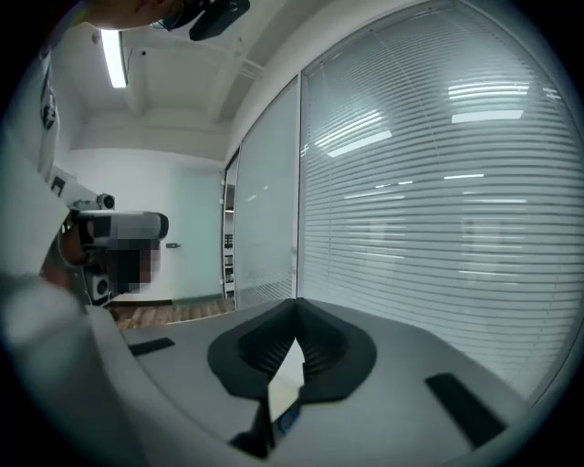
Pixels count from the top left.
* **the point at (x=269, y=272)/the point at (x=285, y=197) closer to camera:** the point at (x=285, y=197)
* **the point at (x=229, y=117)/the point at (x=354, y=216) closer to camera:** the point at (x=354, y=216)
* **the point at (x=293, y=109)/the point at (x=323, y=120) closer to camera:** the point at (x=323, y=120)
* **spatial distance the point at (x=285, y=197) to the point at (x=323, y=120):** 43.0 cm
